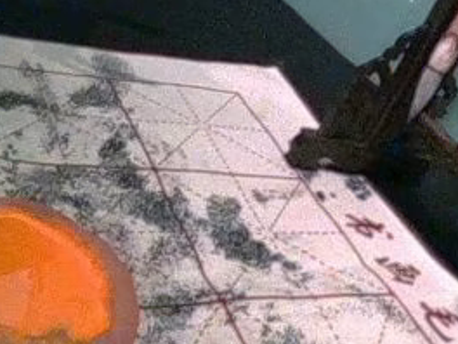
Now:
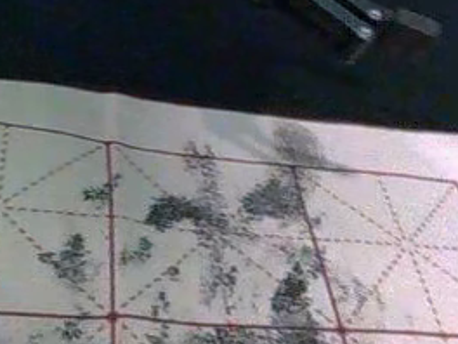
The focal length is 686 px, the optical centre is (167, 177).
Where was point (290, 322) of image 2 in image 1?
[114, 164]
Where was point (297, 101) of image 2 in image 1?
[109, 40]
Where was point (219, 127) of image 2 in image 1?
[47, 53]
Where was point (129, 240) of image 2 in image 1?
out of view
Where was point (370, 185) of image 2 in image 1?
[171, 91]
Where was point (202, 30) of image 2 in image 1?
out of view
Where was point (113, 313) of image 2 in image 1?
out of view
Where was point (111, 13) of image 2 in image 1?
out of view
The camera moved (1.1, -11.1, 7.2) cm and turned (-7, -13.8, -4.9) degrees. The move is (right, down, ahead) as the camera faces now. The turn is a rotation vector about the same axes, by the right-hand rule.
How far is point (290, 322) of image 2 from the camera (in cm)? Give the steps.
Match in image 1: (114, 164)
Lens distortion: small
Corrected for the turn = (114, 164) rotated by (7, 13.8, 4.9) degrees = (286, 81)
Shift in y = 81 - 322 = -241 px
Pixels from centre = 81 - 177 = -96 px
Depth = (focal length * move down - pixels from centre * move ahead) / shift = (686 * (-11.1) - (-96) * 7.2) / (-241) = (-7614.6 - (-691.2)) / (-241) = -6923.4 / (-241) = 28.7 cm
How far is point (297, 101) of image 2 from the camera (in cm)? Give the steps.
Match in image 1: (109, 40)
Lens distortion: small
Corrected for the turn = (109, 40) rotated by (7, 13.8, 4.9) degrees = (292, -50)
Shift in y = -50 - 101 = -151 px
Pixels from centre = -50 - 177 = -227 px
Depth = (focal length * move down - pixels from centre * move ahead) / shift = (686 * (-11.1) - (-227) * 7.2) / (-151) = (-7614.6 - (-1634.4)) / (-151) = -5980.2 / (-151) = 39.6 cm
